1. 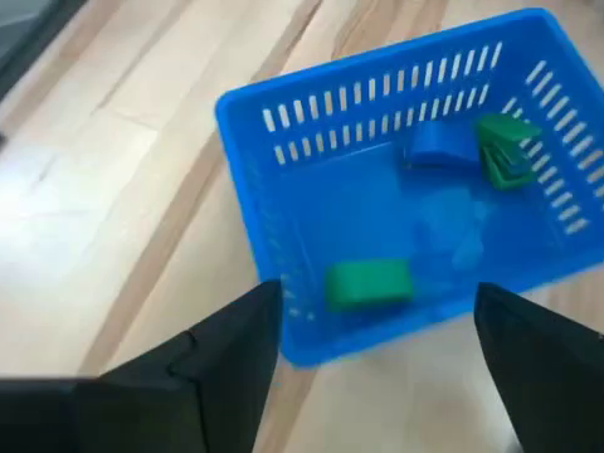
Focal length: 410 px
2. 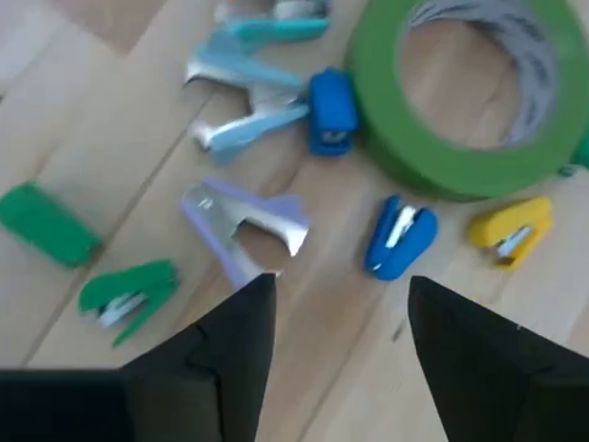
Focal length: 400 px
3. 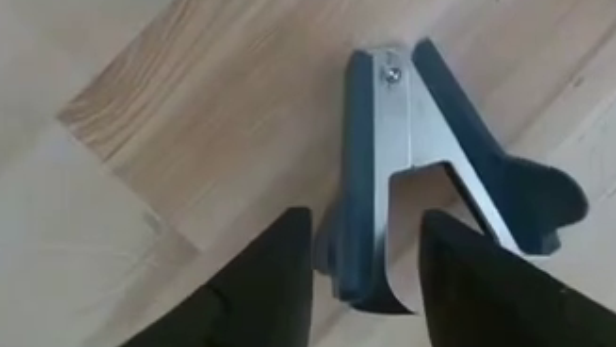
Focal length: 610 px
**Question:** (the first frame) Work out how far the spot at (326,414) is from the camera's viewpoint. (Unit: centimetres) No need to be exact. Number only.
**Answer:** 18

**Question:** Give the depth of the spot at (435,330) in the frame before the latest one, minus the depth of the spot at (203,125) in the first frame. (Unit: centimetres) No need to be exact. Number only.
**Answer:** -15

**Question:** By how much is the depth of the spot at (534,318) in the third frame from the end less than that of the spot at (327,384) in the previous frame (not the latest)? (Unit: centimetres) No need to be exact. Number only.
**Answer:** 11

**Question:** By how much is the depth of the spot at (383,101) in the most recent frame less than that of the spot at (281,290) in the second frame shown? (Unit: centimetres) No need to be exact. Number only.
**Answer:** 6

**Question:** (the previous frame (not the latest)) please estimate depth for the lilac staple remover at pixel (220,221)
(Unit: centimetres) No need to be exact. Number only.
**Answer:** 17

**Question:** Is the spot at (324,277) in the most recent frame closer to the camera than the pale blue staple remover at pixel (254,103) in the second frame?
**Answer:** Yep

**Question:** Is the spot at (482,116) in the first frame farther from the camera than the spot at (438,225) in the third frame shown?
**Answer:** Yep

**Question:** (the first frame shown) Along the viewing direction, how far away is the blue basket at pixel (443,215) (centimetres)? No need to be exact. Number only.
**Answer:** 20

